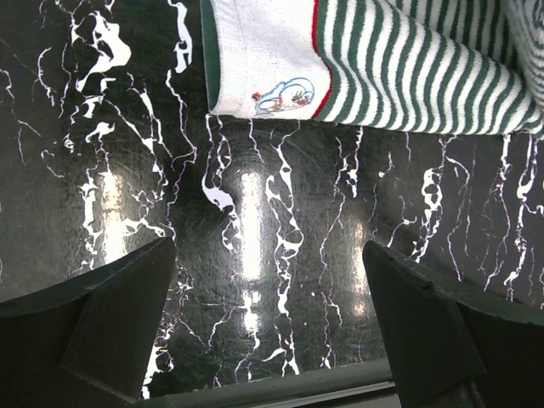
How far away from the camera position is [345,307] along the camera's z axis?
32.9 centimetres

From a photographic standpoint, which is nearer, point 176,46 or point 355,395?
point 176,46

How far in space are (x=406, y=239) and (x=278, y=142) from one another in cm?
16.7

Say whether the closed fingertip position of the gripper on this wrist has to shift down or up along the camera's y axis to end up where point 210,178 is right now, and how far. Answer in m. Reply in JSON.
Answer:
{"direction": "up", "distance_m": 0.044}

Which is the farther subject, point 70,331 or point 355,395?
point 355,395

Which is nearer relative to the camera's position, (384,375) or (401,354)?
(401,354)

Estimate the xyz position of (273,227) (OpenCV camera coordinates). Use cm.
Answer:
(0.0, 1.8, 29.8)

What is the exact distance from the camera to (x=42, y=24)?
0.232 m

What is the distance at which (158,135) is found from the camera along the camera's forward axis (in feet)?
0.860

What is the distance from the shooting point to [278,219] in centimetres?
29.8

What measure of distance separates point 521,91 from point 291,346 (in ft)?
0.967

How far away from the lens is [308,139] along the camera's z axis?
297 mm

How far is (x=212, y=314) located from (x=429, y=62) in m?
0.269

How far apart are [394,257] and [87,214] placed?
0.231 meters

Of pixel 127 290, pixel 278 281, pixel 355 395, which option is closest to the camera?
pixel 127 290

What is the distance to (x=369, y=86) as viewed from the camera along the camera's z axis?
0.250m

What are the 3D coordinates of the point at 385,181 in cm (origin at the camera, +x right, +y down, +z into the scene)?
(11.0, -2.5, 32.3)

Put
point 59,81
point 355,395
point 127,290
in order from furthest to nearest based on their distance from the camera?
point 355,395
point 59,81
point 127,290

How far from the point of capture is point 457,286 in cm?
9.5

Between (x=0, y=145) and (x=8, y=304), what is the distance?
0.219m

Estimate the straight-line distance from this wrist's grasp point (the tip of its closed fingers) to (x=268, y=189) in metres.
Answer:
0.147

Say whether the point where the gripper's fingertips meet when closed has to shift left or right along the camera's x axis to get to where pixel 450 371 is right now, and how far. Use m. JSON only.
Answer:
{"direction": "right", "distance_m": 0.045}

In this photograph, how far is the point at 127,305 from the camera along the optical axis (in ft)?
0.334

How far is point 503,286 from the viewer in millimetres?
385

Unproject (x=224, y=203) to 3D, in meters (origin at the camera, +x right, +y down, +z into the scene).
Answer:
(-0.041, -0.003, 0.283)

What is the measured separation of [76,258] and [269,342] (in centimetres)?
18.2

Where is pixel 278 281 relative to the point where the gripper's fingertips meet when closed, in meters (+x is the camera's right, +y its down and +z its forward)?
(0.007, 0.049, 0.156)
